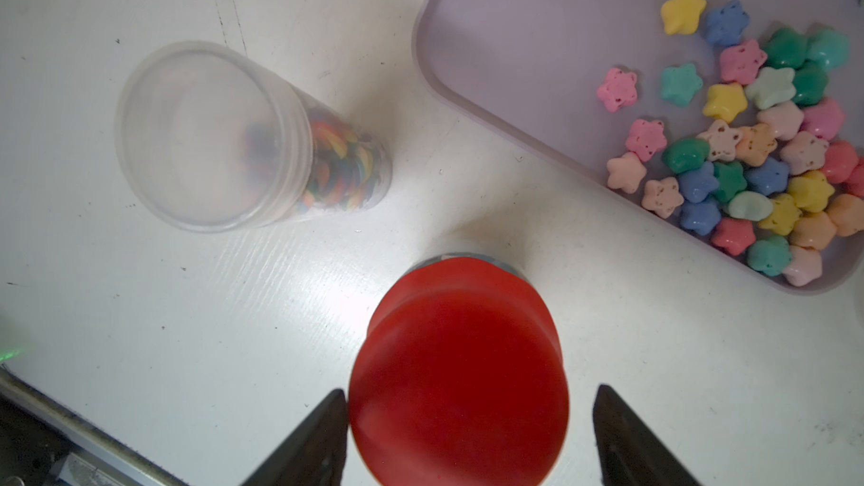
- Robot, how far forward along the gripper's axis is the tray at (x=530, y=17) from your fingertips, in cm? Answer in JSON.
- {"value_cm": 17.6}
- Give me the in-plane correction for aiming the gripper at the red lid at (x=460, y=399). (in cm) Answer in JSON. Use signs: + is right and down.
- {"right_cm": -0.1, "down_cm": -0.7}
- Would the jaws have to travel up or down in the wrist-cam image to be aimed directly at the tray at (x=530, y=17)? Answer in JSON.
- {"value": "up"}
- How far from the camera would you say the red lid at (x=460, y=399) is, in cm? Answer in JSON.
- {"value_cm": 9.0}
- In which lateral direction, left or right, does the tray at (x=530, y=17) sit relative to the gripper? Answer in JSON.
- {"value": "right"}
